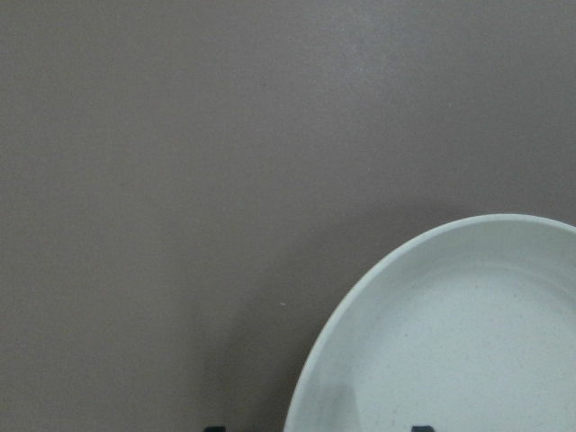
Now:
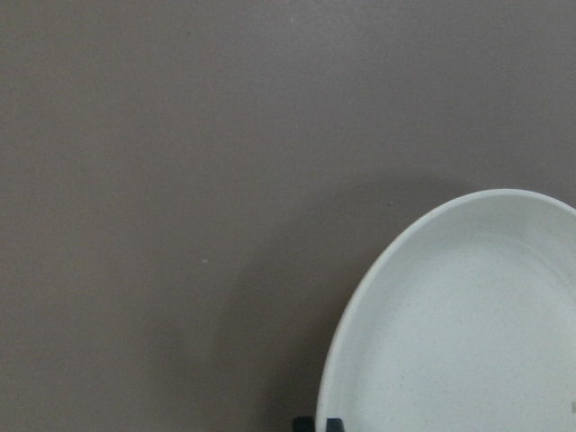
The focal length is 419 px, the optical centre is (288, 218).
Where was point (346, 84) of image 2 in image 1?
[418, 125]
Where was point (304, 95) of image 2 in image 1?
[377, 138]
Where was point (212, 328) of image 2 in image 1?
[292, 375]
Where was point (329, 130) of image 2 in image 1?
[403, 171]
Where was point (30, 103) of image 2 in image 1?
[120, 152]
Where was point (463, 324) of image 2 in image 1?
[555, 375]
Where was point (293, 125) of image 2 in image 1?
[367, 167]
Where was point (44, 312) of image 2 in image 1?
[129, 356]
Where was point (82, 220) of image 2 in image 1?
[166, 264]
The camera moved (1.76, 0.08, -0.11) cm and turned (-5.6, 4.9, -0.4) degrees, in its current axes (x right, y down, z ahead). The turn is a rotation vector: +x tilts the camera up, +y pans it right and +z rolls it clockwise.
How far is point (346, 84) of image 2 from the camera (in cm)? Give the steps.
In image 1: (418, 125)
Lens distortion: small
Corrected for the turn = (418, 125) rotated by (5.6, -4.9, 0.4) degrees = (383, 84)
Parallax in x = 383 - 346 = 37 px
Pixels from centre = 383 - 288 = 95 px
Depth = (focal length × move right - pixels from centre × move ahead) / parallax = (419 × 1.76 - 95 × (-0.11)) / 37 = (737.44 - (-10.45)) / 37 = 747.89 / 37 = 20.2 cm
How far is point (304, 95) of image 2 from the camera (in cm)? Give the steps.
In image 1: (377, 138)
Lens distortion: small
Corrected for the turn = (377, 138) rotated by (5.6, -4.9, 0.4) degrees = (342, 97)
Parallax in x = 342 - 304 = 38 px
Pixels from centre = 342 - 288 = 54 px
Depth = (focal length × move right - pixels from centre × move ahead) / parallax = (419 × 1.76 - 54 × (-0.11)) / 38 = (737.44 - (-5.94)) / 38 = 743.38 / 38 = 19.6 cm
